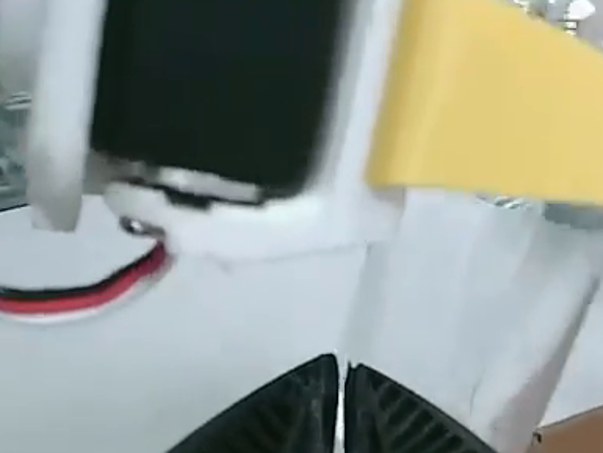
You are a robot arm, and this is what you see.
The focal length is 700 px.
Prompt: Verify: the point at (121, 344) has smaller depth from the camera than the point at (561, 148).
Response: No

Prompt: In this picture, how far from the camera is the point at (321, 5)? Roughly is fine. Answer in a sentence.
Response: The distance from the camera to the point at (321, 5) is 8 centimeters.

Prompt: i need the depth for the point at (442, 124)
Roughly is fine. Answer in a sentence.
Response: Seen from the camera, the point at (442, 124) lies at a depth of 8 centimeters.

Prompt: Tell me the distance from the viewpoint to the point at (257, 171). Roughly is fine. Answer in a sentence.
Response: The camera is separated from the point at (257, 171) by 8 centimeters.

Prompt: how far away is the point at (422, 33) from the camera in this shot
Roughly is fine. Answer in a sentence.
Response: The estimated depth of the point at (422, 33) from the camera is 8 centimeters.

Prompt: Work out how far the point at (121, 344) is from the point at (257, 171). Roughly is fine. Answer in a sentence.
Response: The 3D distance between the point at (121, 344) and the point at (257, 171) comes to 38 centimeters.

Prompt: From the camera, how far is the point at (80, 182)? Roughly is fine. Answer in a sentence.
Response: The range from the camera to the point at (80, 182) is 8 centimeters.

